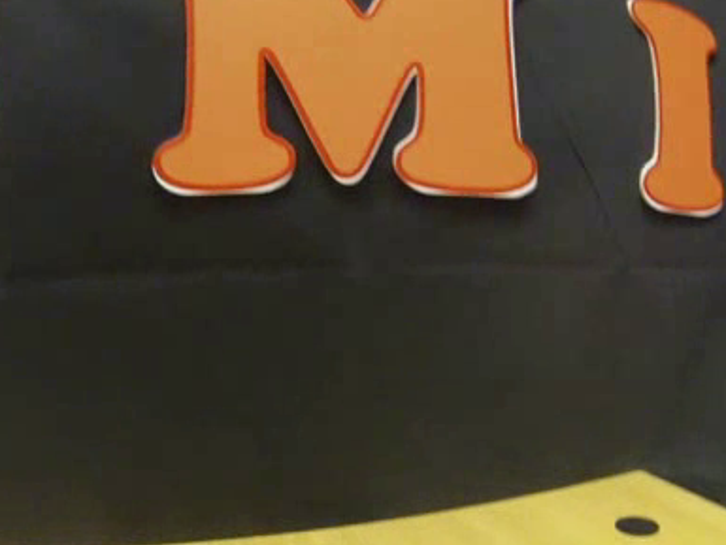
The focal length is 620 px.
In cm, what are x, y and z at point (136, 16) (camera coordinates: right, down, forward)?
(-17.2, -25.9, 45.2)

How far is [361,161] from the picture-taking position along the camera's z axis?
531mm

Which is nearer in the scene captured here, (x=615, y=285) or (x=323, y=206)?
(x=323, y=206)

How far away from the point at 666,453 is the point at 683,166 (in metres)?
0.418

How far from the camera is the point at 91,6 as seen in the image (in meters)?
0.437

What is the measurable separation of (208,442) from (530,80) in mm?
536

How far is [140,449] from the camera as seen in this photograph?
0.500 meters

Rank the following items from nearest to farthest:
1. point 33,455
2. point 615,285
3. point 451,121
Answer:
point 33,455 → point 451,121 → point 615,285

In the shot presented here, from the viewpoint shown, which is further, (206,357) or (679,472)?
(679,472)

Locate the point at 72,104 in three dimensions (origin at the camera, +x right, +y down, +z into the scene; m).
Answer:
(-0.228, -0.169, 0.446)

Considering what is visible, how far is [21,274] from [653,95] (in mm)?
744

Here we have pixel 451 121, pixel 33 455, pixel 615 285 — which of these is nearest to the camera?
pixel 33 455

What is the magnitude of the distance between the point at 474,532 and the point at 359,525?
0.117 m

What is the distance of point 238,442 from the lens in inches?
20.99

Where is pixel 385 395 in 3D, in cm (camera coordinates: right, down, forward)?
(2.5, 13.5, 58.8)

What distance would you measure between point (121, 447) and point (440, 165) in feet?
1.384

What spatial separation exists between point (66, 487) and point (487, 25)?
66.4cm

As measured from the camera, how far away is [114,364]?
1.609 ft

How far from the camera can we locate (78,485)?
0.478 meters

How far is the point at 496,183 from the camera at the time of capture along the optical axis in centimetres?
58.8

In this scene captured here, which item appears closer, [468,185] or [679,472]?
[468,185]

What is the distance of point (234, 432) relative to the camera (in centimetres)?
53.2

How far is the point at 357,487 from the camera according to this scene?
58.0cm
